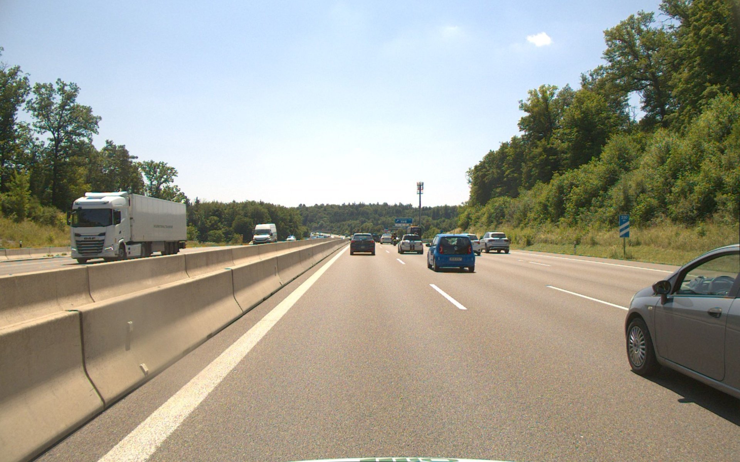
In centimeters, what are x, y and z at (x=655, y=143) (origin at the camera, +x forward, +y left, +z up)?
(5445, -2443, 702)

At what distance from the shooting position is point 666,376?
22.1ft

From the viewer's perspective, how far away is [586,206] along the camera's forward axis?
197ft

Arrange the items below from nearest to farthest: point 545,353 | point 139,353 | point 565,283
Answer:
point 139,353, point 545,353, point 565,283

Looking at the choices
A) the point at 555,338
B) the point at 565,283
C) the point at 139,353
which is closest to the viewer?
the point at 139,353

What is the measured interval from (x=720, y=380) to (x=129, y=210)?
124 feet

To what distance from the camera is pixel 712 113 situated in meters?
45.6

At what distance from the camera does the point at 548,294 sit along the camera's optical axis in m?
15.7

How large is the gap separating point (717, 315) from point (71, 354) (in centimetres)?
547

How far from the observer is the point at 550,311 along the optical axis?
40.7ft

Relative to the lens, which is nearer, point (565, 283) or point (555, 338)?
point (555, 338)

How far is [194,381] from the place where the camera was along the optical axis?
6.35 meters

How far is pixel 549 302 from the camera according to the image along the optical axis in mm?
14077

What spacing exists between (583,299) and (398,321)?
19.0 feet

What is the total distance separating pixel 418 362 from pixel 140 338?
314 centimetres

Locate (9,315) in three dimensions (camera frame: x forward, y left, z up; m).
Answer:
(8.32, 4.91, -1.12)

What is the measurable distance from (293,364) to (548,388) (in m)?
2.84

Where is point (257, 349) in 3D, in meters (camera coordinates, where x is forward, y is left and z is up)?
(8.19, 1.56, -1.54)

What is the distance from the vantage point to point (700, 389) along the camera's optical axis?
572cm

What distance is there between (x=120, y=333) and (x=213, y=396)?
1.08 m

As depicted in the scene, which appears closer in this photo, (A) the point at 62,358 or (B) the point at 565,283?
(A) the point at 62,358

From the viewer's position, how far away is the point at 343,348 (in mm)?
8255

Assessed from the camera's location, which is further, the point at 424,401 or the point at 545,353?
the point at 545,353
